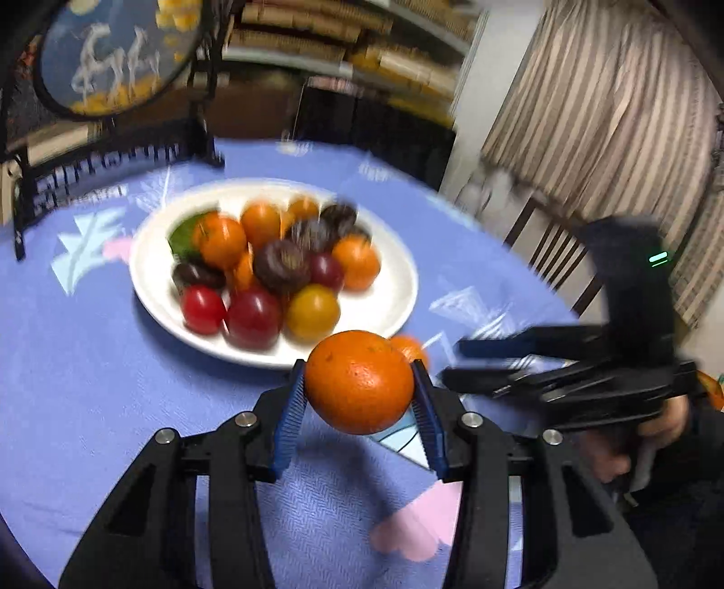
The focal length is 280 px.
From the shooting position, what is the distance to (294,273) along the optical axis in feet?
0.56

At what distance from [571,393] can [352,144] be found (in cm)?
137.1

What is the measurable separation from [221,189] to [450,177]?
5.453 feet

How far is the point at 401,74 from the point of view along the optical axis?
3.546 feet

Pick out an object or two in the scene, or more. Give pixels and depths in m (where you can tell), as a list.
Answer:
- wooden chair (552,254): 0.718 m
- white plate (389,313)
- striped curtain (602,113)

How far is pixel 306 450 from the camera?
0.465 feet

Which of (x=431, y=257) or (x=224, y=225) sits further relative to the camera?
(x=431, y=257)

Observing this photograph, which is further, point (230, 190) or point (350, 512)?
point (230, 190)

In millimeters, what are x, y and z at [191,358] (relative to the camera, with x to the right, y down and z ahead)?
(-112, 40, 159)

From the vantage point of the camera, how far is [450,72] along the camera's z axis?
1.22m

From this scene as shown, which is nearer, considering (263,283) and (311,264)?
(263,283)

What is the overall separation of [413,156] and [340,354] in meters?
1.59

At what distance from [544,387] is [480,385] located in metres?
0.04

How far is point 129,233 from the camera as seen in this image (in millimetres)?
227

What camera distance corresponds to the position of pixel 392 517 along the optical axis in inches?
4.74

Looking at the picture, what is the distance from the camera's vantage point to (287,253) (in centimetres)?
17.5

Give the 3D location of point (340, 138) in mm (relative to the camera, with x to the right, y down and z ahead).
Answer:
(-84, -751, 1154)

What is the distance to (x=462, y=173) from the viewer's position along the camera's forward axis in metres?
1.54
